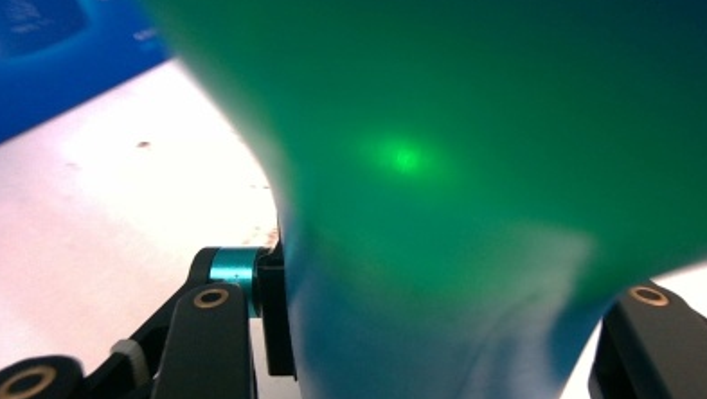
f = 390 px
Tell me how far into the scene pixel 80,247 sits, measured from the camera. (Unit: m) ~0.204 metres
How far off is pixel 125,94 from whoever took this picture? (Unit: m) ~0.309 metres
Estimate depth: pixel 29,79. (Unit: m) ~0.262 metres
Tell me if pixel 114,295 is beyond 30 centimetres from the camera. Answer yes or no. no
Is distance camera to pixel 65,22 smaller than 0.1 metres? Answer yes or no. no
